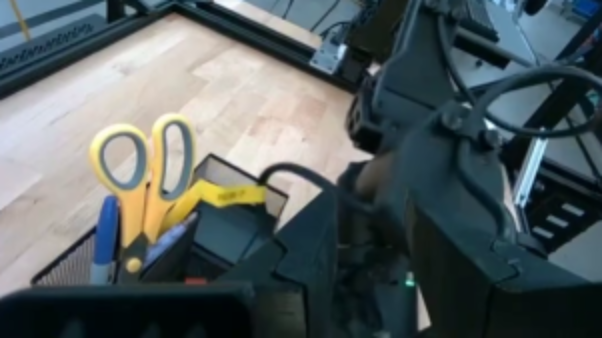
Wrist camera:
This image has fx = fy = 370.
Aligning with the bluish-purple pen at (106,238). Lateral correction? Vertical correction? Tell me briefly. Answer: Shift it 16.9 centimeters left and 9.7 centimeters down.
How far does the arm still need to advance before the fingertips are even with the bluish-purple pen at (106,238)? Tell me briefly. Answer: Around 11.7 centimeters to go.
